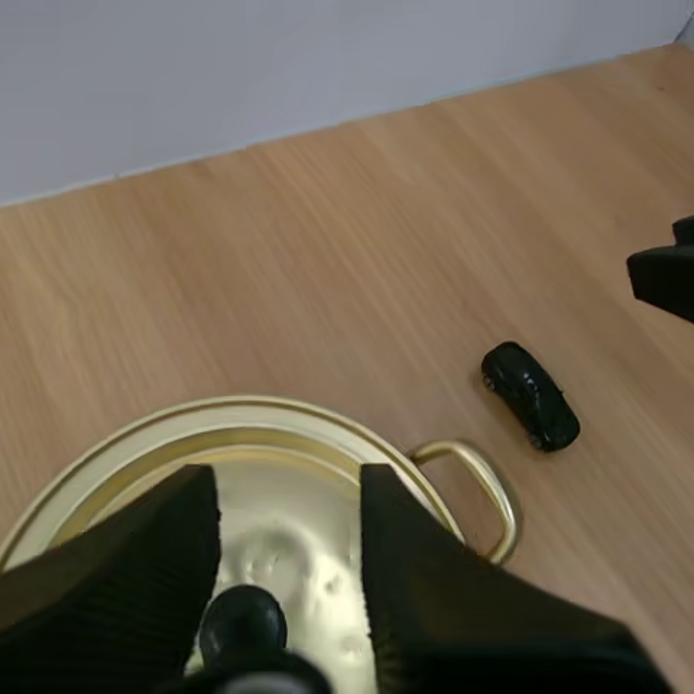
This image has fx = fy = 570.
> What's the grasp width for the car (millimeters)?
30 mm
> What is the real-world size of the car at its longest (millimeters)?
67 mm
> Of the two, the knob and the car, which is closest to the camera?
the knob
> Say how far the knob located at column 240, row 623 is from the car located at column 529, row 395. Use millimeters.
207 mm
